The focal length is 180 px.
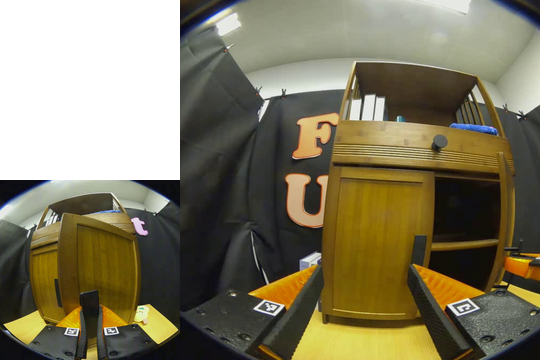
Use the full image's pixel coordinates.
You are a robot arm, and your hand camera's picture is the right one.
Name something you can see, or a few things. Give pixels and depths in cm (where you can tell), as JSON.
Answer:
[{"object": "shoe cabinet", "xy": [412, 147], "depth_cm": 43.3}, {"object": "inner shelf", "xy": [463, 245], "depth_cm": 37.9}, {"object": "blue cloth", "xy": [474, 128], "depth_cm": 44.5}, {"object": "tabletop", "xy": [368, 347]}]

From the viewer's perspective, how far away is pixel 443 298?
7.8 cm

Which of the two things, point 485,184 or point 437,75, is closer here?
point 485,184

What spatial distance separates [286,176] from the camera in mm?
878

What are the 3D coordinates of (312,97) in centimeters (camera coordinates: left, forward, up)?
(31.7, 99.2, 61.8)

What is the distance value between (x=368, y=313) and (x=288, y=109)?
1.25m

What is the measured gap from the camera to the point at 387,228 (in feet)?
1.33

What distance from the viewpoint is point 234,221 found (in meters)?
0.71

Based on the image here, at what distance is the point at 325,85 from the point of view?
4.049 feet

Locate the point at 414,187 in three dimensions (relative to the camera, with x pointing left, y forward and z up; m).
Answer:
(-0.137, 0.418, -0.021)

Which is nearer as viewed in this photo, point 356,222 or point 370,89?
point 356,222

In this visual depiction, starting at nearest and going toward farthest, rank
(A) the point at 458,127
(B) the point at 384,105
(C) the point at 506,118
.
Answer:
(A) the point at 458,127 < (B) the point at 384,105 < (C) the point at 506,118

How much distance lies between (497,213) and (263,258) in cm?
114.8

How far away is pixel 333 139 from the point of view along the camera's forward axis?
892 mm

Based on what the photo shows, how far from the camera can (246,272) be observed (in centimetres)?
66.5

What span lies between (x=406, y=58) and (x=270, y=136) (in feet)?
6.04

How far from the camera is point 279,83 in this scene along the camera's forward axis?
133.0 centimetres

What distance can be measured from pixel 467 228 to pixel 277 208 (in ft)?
3.14
